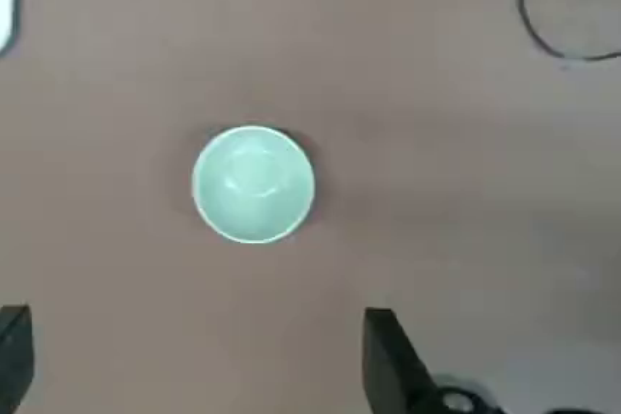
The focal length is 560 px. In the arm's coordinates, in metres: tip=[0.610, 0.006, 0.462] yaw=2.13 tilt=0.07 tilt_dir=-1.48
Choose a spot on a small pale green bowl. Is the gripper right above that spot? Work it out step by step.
Small pale green bowl: at (252, 174)
Where the gripper would land: (256, 143)
Gap right in the picture ≈ -0.004 m
Gap up in the picture ≈ -0.034 m
Picture right, in the arm's axes = (cos(yaw), sin(yaw)) = (cos(2.13), sin(2.13)) = (-0.531, 0.848)
Picture up, in the arm's axes = (-sin(yaw), cos(yaw)) = (-0.848, -0.531)
Move = gap right * picture right + gap up * picture up = -0.004 * (-0.531, 0.848) + (-0.034) * (-0.848, -0.531) = (0.031, 0.015) m
Goal = tip + move = (0.610, 0.006) + (0.031, 0.015) = (0.641, 0.021) m
Length of the move = sqrt(0.031^2 + 0.015^2) = 0.034 m
Lined up (within 0.02 m)? 0.034 >= 0.02, so no
